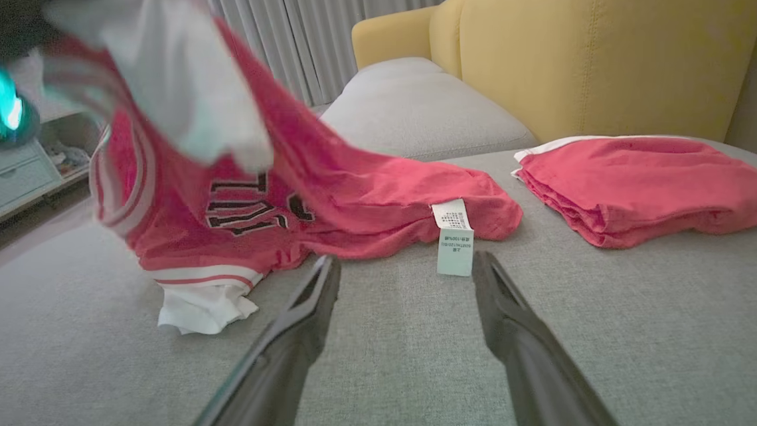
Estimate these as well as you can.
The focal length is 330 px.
[request] Versus the garment at 635,189, is the white label at 449,212 further right or further left in the image?
[reply] left
[request] Quick check: is the white label at 449,212 less than 0.014 m wide?
[reply] nope
